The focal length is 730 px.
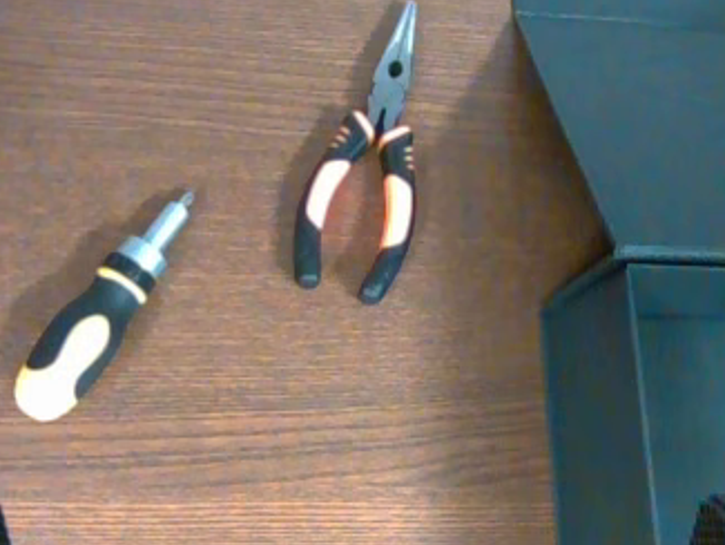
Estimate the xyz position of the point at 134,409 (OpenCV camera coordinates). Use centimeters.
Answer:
(-10.0, 6.0, 31.6)

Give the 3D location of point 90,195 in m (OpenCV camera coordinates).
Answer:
(-0.129, -0.036, 0.342)

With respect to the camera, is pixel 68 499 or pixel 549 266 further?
pixel 549 266

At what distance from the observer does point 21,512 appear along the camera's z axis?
11.75 inches

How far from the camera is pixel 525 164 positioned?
0.376m

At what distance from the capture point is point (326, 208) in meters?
0.338

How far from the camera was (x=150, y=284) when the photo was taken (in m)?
0.316

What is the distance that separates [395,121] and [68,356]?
7.34 inches

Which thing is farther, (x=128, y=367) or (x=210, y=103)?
(x=210, y=103)

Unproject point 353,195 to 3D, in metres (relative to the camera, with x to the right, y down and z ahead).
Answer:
(-0.005, -0.038, 0.359)

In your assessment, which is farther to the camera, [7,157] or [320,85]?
[320,85]

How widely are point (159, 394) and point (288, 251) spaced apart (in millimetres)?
89

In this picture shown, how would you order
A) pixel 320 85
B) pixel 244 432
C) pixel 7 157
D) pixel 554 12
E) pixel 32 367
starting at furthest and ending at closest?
pixel 554 12 → pixel 320 85 → pixel 7 157 → pixel 244 432 → pixel 32 367

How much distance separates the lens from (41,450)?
12.07 inches

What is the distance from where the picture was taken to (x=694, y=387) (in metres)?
0.353

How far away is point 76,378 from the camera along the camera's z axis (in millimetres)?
292

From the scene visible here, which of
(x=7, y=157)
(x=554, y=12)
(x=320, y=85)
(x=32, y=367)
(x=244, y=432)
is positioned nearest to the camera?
(x=32, y=367)

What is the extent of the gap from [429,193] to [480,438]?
0.122m

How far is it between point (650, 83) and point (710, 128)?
0.040 meters

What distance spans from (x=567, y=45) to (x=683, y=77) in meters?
0.061

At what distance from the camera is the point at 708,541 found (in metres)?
0.092

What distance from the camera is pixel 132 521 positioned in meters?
0.303

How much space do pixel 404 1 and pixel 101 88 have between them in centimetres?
16.7
